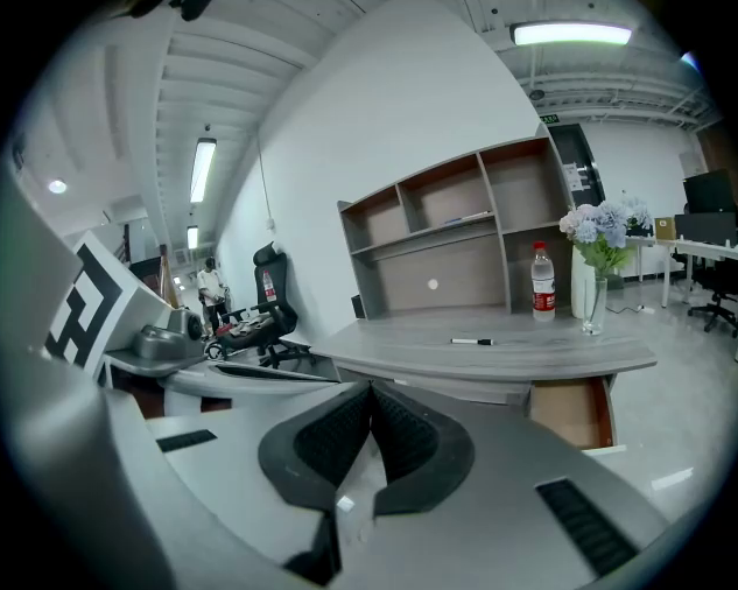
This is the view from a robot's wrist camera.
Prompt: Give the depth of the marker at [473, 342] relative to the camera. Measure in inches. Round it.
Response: 16

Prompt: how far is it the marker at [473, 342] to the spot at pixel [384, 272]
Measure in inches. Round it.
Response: 23

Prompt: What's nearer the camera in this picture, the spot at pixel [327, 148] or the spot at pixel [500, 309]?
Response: spot at pixel [500, 309]

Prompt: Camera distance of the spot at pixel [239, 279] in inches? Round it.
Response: 103

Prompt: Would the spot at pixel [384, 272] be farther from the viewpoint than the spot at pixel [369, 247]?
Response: yes

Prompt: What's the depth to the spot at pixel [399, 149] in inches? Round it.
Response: 27

